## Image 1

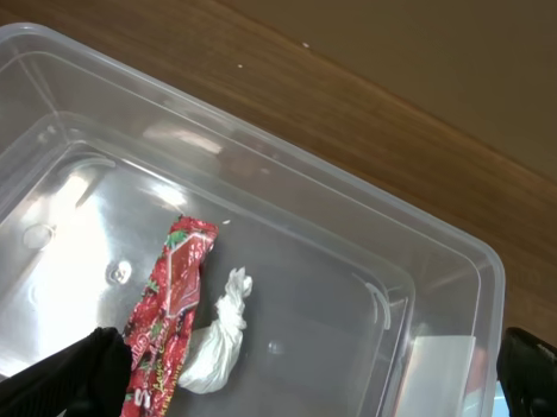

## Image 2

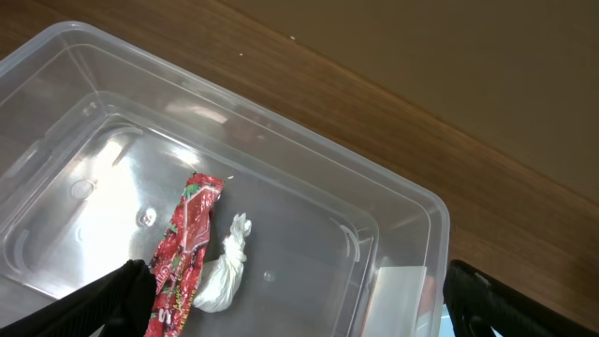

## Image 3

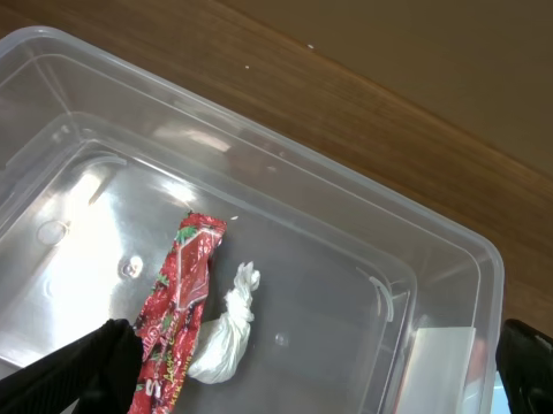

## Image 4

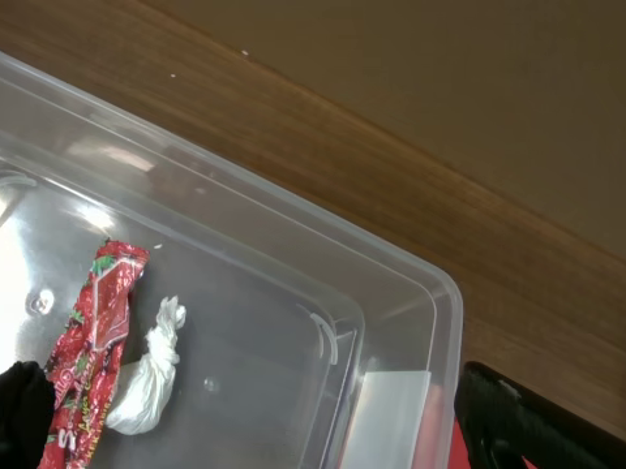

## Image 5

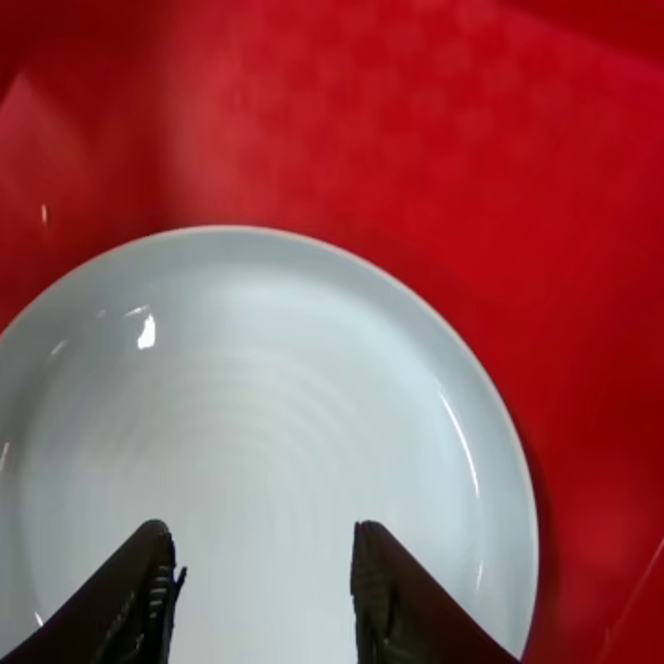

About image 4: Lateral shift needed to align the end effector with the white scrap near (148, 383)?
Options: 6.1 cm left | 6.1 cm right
6.1 cm left
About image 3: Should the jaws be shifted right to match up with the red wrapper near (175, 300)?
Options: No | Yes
No
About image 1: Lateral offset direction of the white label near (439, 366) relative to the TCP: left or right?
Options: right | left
right
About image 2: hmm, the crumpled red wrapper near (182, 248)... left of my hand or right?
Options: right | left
left
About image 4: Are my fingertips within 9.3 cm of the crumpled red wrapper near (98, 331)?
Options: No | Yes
No
